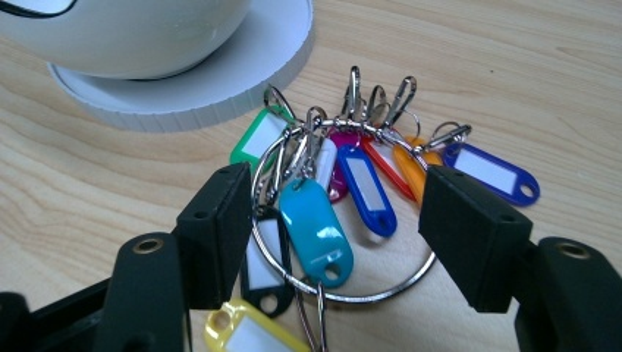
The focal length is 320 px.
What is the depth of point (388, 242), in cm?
14.3
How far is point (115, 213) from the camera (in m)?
0.152
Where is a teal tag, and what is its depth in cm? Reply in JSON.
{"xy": [323, 248], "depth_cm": 13.2}
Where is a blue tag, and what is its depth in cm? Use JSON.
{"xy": [366, 188], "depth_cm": 14.4}
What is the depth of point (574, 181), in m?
0.157
